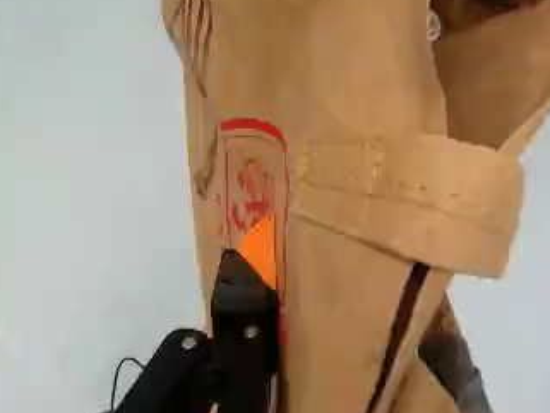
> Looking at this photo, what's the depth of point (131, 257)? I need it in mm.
It's about 1343 mm away.
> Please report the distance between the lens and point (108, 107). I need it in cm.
137.9 cm.
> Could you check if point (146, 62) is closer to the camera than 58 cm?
nope
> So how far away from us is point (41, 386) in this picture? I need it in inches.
About 53.0 in from the camera.
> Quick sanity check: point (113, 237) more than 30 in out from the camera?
yep
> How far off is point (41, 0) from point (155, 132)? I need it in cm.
Around 67.2 cm.
